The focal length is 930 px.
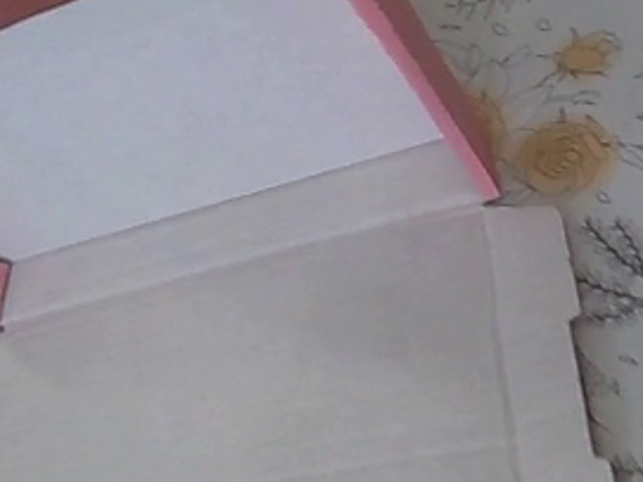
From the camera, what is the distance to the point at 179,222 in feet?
1.13

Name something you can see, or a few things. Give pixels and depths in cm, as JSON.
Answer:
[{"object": "off-white lid panel", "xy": [264, 480], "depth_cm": 28.1}, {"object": "off-white floor", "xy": [119, 110], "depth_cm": 27.8}]

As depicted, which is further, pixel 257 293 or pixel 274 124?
pixel 257 293

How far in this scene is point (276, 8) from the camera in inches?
9.44

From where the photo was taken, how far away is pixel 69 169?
1.013ft

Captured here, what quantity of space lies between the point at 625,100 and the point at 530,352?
0.286 ft

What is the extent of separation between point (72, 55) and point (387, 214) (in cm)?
11.3

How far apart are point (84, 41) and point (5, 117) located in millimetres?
46

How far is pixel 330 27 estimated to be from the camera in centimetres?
24.9

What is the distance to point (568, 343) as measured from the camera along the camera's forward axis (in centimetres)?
25.6

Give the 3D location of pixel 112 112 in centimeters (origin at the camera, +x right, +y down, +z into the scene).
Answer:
(-6.3, -3.9, 27.9)

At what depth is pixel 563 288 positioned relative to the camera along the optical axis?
0.862 feet

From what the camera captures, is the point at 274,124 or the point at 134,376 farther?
the point at 134,376

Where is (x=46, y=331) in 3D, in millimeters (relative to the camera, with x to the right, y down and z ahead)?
(-101, 33, 346)

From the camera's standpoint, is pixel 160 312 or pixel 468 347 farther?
pixel 160 312

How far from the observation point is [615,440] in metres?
0.24

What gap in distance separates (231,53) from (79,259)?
13.4 centimetres

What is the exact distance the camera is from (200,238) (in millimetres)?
335
